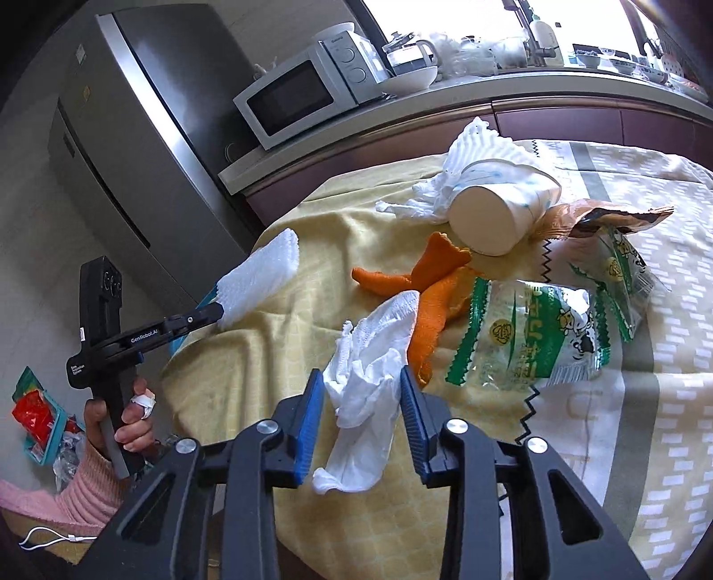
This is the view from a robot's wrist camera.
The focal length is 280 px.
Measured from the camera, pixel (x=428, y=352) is 12.7 cm away.
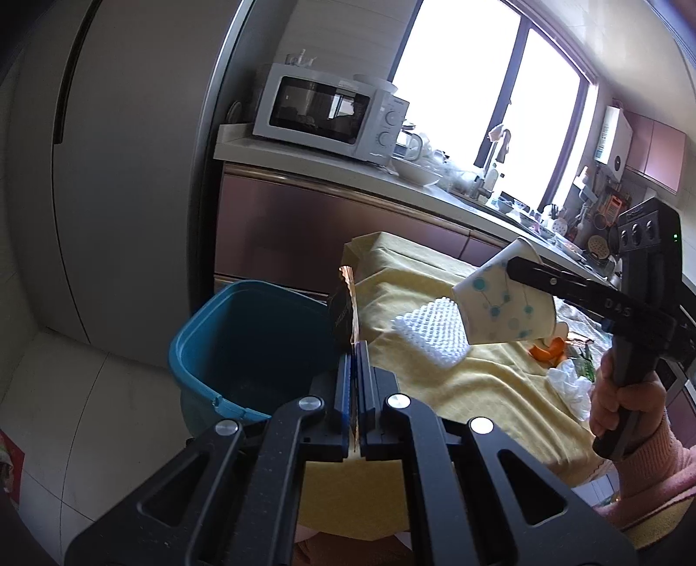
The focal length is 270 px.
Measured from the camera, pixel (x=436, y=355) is 26.5 cm away.
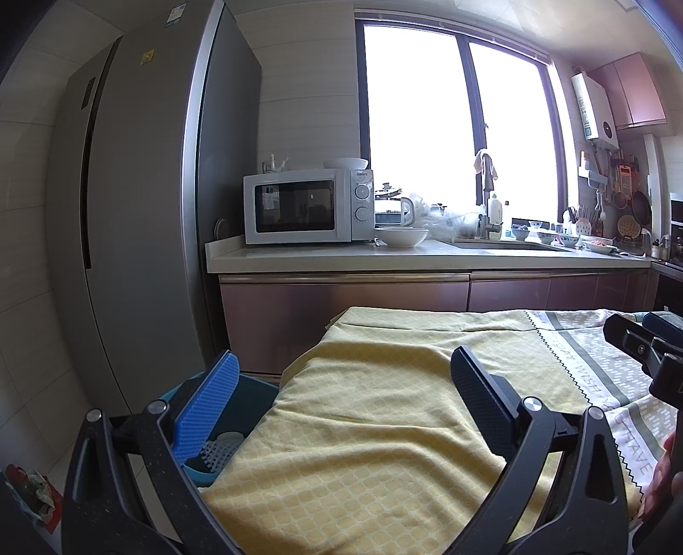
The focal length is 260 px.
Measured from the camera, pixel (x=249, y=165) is 103.5 cm away.
